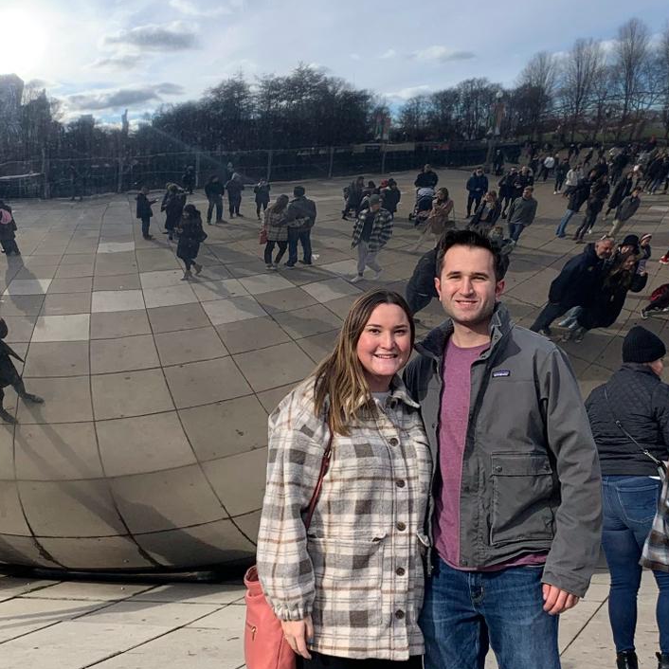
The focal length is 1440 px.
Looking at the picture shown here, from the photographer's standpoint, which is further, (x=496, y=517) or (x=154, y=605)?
(x=154, y=605)

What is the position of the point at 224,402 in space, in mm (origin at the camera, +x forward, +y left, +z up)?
(6319, 482, -296)

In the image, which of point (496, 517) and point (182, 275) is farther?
point (182, 275)

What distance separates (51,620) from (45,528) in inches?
21.1

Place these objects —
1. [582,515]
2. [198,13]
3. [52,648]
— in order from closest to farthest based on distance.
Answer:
[582,515] → [198,13] → [52,648]

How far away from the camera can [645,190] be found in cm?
590

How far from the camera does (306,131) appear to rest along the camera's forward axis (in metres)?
5.67

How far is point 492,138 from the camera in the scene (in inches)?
225

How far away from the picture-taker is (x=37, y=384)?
6.24 metres

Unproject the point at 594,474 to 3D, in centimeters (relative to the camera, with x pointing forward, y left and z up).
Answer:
(360, -65, -35)

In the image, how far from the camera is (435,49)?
5.63 m

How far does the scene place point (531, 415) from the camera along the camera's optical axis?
12.1ft

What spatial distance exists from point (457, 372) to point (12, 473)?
11.3 feet

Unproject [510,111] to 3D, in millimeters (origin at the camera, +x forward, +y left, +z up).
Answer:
(5684, -698, 886)

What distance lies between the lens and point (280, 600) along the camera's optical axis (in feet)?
11.7

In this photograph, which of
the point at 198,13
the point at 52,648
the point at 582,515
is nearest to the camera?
the point at 582,515

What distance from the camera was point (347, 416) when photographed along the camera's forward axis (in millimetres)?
3662

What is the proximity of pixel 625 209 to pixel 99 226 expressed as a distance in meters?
2.16

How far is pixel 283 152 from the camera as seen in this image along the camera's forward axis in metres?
5.70

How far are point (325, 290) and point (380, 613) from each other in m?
2.52

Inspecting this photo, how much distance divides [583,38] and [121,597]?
4.03m

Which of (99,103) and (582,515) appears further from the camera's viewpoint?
(99,103)

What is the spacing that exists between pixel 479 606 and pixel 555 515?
0.31m
